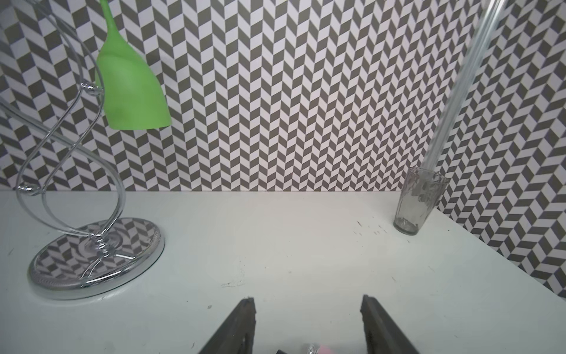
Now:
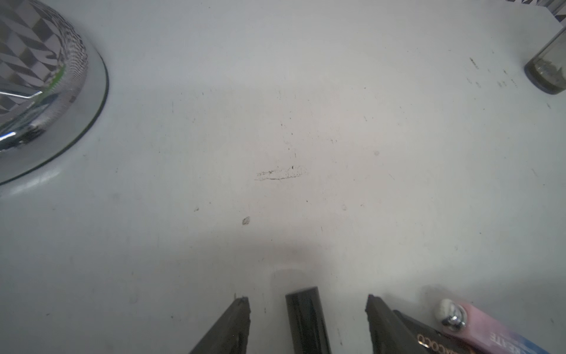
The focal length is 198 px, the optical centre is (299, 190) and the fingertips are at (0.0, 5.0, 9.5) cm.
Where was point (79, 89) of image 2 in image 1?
[151, 253]
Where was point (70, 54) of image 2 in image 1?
[154, 240]
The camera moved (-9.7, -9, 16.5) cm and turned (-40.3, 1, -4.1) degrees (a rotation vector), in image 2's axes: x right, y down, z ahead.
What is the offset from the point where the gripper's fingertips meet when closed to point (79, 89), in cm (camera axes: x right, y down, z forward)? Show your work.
In image 1: (151, 253)
Lens distortion: small, but non-square pixels can throw off triangulation
Estimated depth ≈ 14.0 cm
Right of the camera ≈ -15.6 cm
Down from the camera ≈ -6.7 cm
Offset = (right, down, depth) - fingertips = (-15.6, -6.7, 14.0) - (0.0, 5.0, 9.5) = (-15.6, -11.7, 4.5) cm
Between the fingers? no
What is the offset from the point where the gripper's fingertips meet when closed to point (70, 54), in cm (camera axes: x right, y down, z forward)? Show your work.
In image 1: (154, 240)
Lens distortion: small, but non-square pixels can throw off triangulation
Estimated depth ≈ 14.7 cm
Right of the camera ≈ -17.0 cm
Down from the camera ≈ -9.4 cm
Offset = (right, down, depth) - fingertips = (-17.0, -9.4, 14.7) - (0.0, 5.0, 9.5) = (-17.0, -14.4, 5.2) cm
Between the fingers? no
